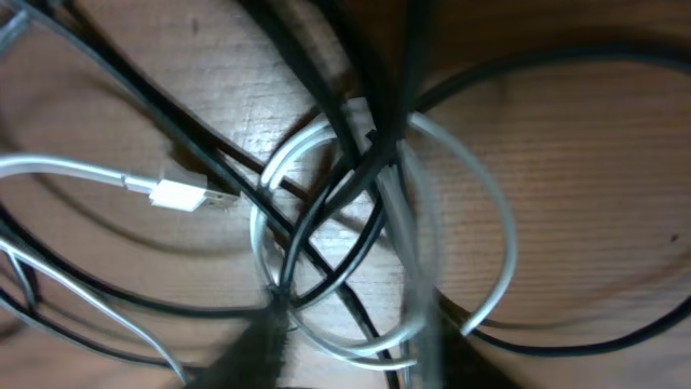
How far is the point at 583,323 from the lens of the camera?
0.548 feet

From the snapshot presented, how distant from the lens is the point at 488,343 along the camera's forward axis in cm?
17.2

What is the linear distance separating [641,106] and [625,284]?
8.6cm

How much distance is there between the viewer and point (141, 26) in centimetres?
9.4

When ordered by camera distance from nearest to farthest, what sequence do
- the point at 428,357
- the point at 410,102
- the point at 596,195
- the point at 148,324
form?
the point at 428,357 < the point at 410,102 < the point at 596,195 < the point at 148,324

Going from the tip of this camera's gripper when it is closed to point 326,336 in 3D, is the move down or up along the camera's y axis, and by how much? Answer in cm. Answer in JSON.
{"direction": "down", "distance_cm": 3.8}

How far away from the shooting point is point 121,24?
0.309 feet

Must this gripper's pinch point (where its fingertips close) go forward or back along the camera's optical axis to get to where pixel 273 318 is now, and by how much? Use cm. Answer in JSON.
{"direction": "back", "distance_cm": 2.0}

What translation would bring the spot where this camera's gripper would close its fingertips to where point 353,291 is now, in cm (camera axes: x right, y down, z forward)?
(0.5, 0.9, 6.1)

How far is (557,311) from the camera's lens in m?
0.16

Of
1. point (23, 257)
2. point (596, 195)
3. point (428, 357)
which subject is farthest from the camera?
point (23, 257)

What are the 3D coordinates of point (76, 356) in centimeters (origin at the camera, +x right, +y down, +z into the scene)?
(-15.0, 9.2, 19.5)

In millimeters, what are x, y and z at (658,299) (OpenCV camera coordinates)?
(142, 48, 156)

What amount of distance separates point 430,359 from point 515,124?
0.08 meters

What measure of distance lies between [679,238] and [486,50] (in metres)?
0.11

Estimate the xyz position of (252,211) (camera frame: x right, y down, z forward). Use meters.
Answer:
(-0.033, 0.007, 0.129)

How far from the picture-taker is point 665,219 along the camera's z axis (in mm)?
129

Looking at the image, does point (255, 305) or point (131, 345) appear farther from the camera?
point (131, 345)

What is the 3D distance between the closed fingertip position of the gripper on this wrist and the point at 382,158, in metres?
0.05

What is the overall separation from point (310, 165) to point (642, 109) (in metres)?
0.10

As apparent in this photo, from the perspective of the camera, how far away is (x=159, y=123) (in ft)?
0.36

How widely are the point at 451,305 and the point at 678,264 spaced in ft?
0.30

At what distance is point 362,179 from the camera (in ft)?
0.36

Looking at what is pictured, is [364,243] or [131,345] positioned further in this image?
[131,345]

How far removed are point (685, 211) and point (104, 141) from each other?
20.5 cm

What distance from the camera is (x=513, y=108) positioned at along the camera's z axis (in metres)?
0.10

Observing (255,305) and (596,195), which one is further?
(255,305)
